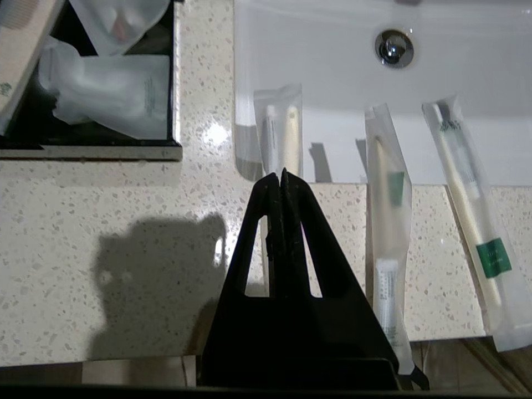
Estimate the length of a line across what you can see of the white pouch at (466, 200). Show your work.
Physical size: about 21.7 cm
Edge pixels: (429, 103), (523, 346)
Size in pixels = sqrt((523 - 429)^2 + (346 - 103)^2) = 261 px
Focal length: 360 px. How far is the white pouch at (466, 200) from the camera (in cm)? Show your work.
Depth = focal length * physical size / size in pixels = 360 * 21.7 / 261 = 29.9 cm
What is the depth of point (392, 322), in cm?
26.9
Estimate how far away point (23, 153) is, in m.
0.25
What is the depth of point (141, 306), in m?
0.26
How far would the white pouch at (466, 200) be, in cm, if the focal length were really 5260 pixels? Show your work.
Depth = focal length * physical size / size in pixels = 5260 * 21.7 / 261 = 437.3 cm
